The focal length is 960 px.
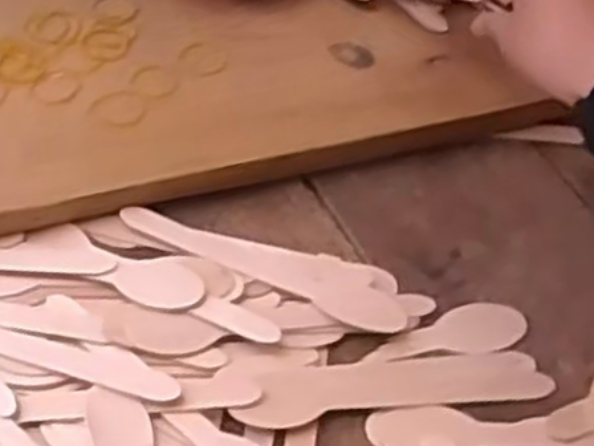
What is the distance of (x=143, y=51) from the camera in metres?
0.574

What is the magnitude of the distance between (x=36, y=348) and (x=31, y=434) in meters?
0.047

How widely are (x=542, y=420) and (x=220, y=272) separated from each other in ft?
0.548

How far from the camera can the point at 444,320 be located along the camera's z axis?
1.648 ft

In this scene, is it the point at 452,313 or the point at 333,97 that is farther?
the point at 333,97

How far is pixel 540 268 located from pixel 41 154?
276 millimetres

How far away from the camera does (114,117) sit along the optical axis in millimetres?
533

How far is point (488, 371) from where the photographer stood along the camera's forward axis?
0.489 metres

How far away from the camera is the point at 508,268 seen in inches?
21.14

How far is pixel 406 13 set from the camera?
0.628 meters

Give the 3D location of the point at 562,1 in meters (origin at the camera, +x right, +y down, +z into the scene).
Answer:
(0.133, -0.113, 0.509)

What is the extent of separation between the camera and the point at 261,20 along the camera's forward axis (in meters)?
0.607

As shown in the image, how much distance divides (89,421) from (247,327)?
90 millimetres

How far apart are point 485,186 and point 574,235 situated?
54 millimetres

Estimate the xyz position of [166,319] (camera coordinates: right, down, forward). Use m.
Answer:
(-0.065, 0.047, 0.470)

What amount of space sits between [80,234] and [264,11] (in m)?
0.203

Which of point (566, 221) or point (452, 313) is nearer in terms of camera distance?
point (452, 313)

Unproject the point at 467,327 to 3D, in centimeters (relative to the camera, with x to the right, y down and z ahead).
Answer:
(8.3, 5.2, 50.0)

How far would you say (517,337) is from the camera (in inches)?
19.81

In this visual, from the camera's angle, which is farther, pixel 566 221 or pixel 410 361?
pixel 566 221

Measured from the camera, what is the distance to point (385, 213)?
1.805 ft
